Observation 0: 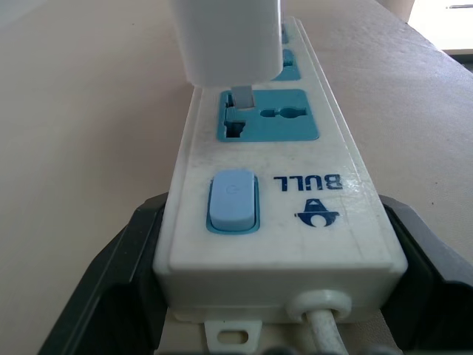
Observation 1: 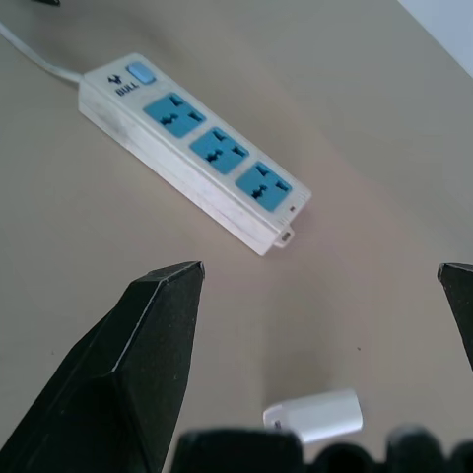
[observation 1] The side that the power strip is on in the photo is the left.
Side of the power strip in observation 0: right.
